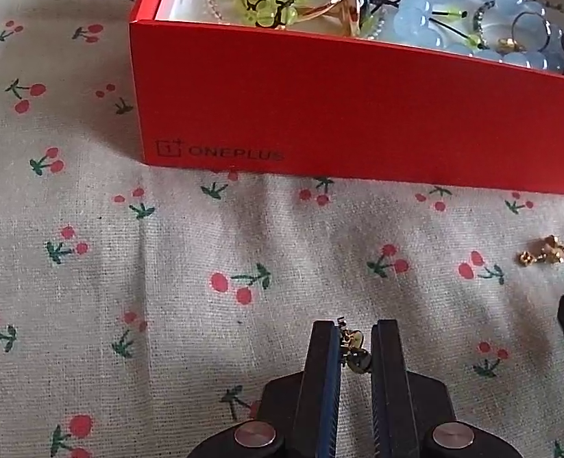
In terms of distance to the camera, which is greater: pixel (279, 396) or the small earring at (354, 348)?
I'd go with the small earring at (354, 348).
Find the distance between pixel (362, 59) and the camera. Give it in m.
I'd estimate 0.126 metres.
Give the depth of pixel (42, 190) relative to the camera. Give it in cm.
The camera is 14.5 centimetres from pixel (42, 190).
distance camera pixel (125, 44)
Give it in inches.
The depth is 7.2 inches.
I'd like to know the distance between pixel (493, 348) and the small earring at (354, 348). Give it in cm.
The distance is about 4.6 centimetres.
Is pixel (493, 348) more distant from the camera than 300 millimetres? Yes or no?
No
